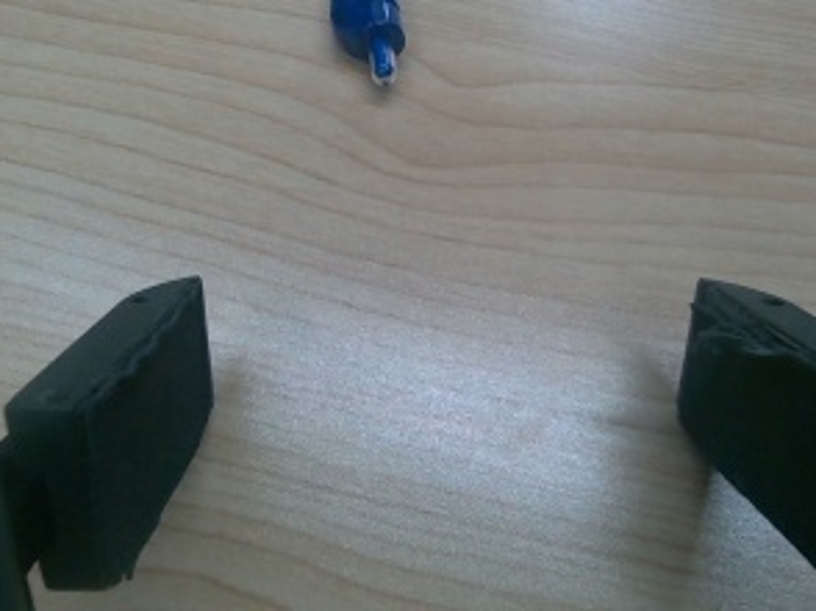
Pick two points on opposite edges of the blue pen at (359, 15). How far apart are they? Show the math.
Physical span ≈ 1.5 cm
Edges: (334, 20), (397, 9)
Span in the image = sqrt((397 - 334)^2 + (20 - 9)^2) = 64 px
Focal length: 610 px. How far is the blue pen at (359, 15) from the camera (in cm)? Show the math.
Distance = focal length * physical span / span in the image = 610 * 1.5 / 64 = 14.3 cm
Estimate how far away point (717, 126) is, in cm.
13.3
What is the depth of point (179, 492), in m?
0.097
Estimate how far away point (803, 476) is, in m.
0.067
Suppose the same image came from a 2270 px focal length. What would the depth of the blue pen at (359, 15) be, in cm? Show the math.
Distance = focal length * physical span / span in the image = 2270 * 1.5 / 64 = 53.2 cm
